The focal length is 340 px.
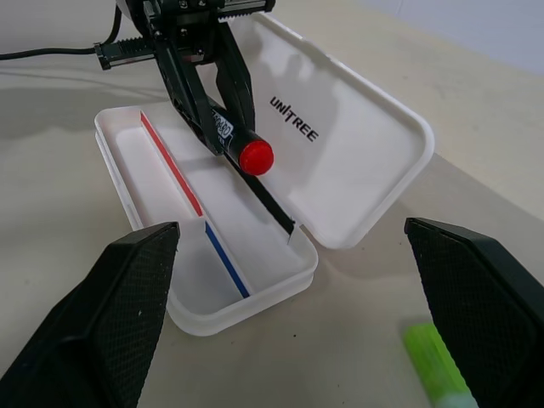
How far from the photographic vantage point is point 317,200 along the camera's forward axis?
21.3cm

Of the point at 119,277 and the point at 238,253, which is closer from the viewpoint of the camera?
the point at 119,277

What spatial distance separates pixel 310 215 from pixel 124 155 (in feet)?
0.50

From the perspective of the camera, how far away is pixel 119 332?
0.206 feet

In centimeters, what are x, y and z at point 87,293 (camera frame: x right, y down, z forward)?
(-3.4, 1.7, 6.2)

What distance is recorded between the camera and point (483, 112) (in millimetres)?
433

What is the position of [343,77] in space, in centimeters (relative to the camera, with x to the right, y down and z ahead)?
(4.6, -7.6, 20.3)

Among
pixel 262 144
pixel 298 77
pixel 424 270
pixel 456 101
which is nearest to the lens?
pixel 424 270

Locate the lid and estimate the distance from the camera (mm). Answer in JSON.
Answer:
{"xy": [340, 144], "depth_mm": 204}

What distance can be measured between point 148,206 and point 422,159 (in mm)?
175

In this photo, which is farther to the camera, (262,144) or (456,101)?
(456,101)

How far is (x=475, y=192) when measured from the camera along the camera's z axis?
0.993 feet

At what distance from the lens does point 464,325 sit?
7.3 centimetres

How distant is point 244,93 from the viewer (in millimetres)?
202

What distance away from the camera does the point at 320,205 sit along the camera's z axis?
21.2 centimetres

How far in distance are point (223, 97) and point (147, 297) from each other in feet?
0.56

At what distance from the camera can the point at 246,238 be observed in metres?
0.22

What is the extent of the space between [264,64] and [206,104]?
0.280 feet
